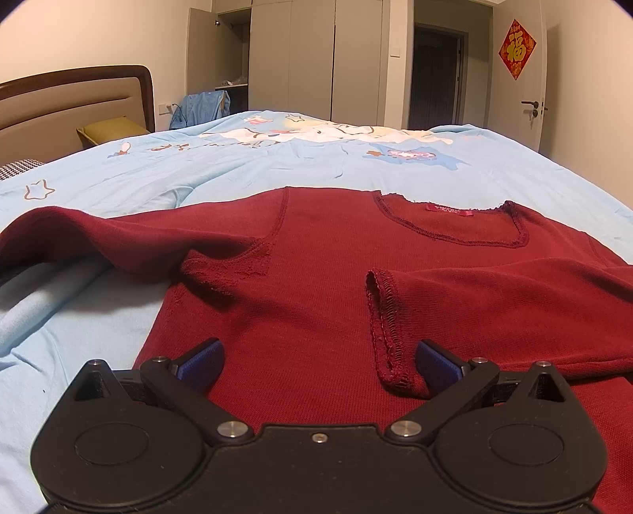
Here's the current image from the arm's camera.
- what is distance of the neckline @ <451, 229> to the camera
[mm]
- 268 millimeters.
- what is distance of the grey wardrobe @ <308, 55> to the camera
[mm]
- 2192 millimeters.
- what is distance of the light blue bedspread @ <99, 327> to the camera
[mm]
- 150 millimeters.
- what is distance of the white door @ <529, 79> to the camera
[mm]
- 1397 millimeters.
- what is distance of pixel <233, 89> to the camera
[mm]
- 2533 millimeters.
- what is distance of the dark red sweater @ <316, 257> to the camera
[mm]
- 204 millimeters.
